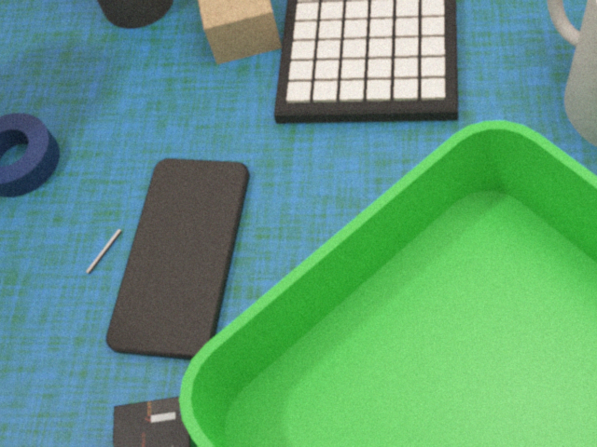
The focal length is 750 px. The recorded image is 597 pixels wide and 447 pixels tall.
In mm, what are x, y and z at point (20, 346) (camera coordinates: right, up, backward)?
(-179, -80, -494)

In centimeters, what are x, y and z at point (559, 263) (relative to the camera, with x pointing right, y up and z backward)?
(16.2, -2.5, -45.9)

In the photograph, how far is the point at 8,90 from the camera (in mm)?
602

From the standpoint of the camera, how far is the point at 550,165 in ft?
1.39

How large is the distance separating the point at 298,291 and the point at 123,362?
0.444ft

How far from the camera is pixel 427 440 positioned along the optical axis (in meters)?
0.42

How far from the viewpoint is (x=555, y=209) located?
45.4 centimetres

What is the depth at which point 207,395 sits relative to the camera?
41.0 centimetres

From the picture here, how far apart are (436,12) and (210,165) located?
0.20 m

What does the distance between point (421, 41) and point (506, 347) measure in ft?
0.77

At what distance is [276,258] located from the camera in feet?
1.62

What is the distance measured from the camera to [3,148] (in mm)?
569

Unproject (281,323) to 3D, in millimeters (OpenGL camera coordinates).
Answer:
(-10, -57, -428)

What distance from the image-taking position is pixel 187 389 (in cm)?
38.5

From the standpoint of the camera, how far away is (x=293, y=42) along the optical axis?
55.9 centimetres

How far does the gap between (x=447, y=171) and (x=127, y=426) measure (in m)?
0.23
